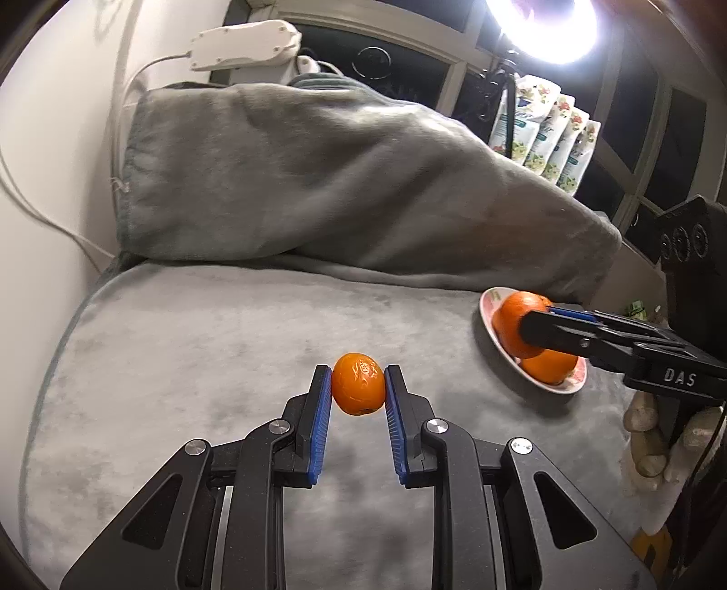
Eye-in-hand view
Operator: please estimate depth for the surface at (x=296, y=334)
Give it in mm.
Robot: 249mm
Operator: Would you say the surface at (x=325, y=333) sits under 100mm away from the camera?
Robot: Nope
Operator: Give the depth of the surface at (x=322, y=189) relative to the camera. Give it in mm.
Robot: 260mm
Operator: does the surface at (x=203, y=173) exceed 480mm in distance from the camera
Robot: Nope
